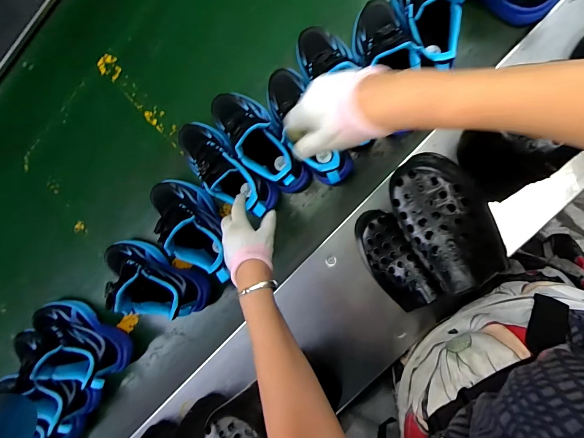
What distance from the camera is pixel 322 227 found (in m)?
0.582

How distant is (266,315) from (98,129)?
67.1 cm

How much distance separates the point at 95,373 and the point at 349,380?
485 millimetres

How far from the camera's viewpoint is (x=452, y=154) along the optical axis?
1.669ft

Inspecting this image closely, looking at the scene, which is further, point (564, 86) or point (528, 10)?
point (528, 10)

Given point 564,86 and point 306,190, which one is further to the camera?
point 306,190

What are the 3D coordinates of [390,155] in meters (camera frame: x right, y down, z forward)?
(0.181, -0.117, 0.544)

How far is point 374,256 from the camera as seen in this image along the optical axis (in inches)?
17.57

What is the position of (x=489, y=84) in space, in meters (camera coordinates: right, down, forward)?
(0.140, -0.095, 0.203)

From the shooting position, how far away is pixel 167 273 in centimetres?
59.3

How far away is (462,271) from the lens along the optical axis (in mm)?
295

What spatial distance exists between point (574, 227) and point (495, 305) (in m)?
0.642

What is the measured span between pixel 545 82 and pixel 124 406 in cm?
95.7

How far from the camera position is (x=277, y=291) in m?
0.596

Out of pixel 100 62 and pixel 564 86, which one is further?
pixel 100 62

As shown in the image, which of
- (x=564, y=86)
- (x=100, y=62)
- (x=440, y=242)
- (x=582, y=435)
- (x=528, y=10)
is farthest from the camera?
(x=100, y=62)

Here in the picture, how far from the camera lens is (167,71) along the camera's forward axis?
671 millimetres

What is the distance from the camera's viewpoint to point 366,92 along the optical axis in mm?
244

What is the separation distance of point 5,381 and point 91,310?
253mm

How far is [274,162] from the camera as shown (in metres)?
0.572

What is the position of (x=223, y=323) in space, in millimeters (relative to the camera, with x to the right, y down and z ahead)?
(-138, 215, 661)

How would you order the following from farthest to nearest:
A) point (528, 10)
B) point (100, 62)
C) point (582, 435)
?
point (100, 62) > point (528, 10) > point (582, 435)

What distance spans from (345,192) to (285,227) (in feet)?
0.464
